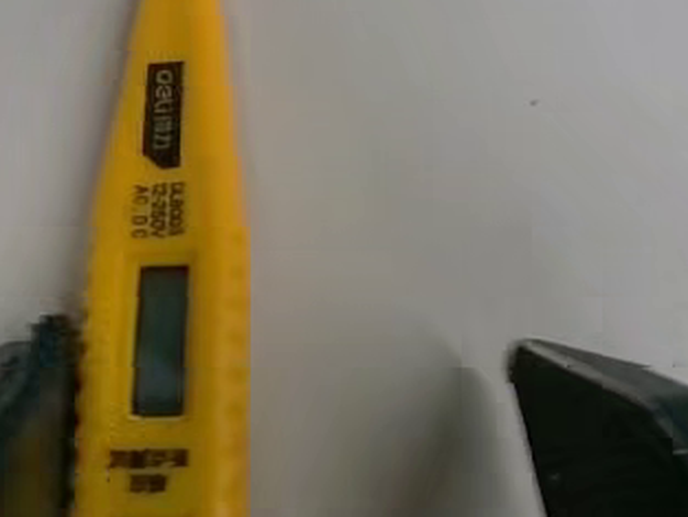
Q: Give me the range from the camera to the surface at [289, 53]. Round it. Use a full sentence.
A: Measured from the camera, the surface at [289, 53] is 11 cm away.
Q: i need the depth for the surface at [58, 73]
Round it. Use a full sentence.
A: By my estimate, the surface at [58, 73] is 10 cm from the camera.
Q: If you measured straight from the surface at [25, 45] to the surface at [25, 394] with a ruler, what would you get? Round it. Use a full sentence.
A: Measured in 3D, the distance from the surface at [25, 45] to the surface at [25, 394] is 5 cm.
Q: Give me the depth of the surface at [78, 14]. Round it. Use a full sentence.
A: The surface at [78, 14] has a depth from the camera of 11 cm.
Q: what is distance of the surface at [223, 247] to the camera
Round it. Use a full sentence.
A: Looking through the camera, the surface at [223, 247] is about 9 cm away.
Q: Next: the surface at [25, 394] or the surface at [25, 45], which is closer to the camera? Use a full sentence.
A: Looking at the surface at [25, 394] and the surface at [25, 45], what sits nearer the lens is the surface at [25, 394].
